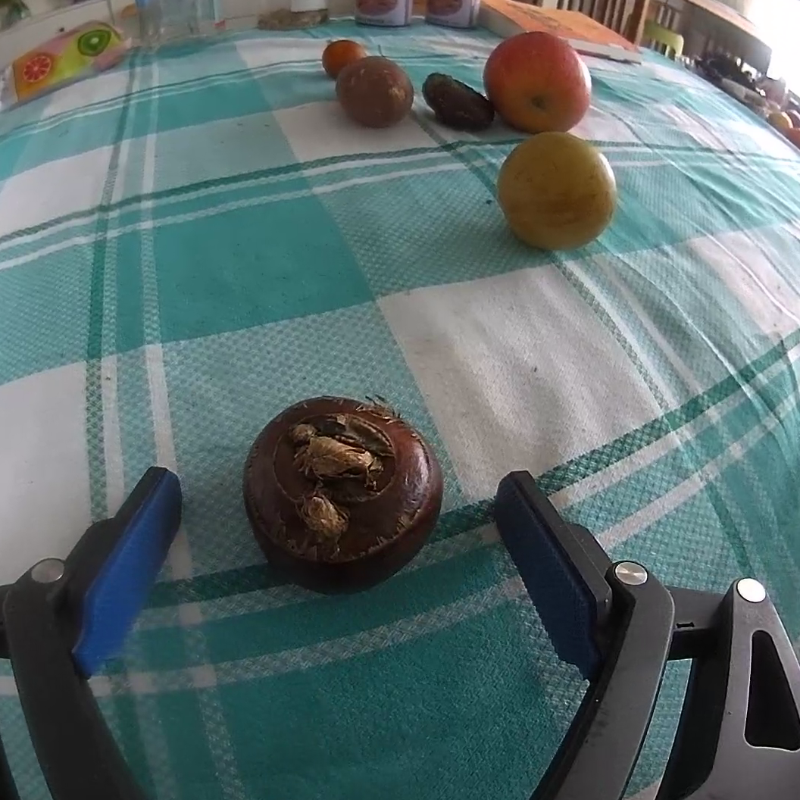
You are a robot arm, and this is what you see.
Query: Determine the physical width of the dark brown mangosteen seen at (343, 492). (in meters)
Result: 0.044 m
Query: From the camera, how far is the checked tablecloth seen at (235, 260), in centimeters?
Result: The camera is 17.3 cm from the checked tablecloth seen at (235, 260).
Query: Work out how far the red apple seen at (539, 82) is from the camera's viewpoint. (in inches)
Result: Its depth is about 8.4 in.
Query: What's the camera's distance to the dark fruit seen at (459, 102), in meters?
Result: Estimated at 0.235 m.
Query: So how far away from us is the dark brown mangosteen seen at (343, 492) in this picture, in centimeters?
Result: 9.3 cm, roughly.
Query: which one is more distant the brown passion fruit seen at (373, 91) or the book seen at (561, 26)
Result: The book is further.
